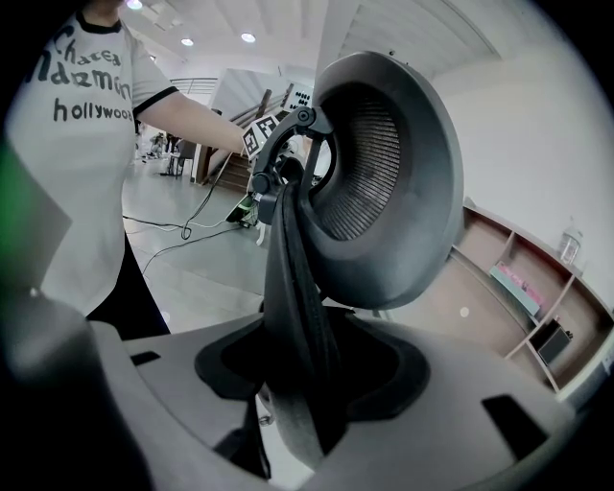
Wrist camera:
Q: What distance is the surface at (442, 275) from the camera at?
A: 69.7 cm
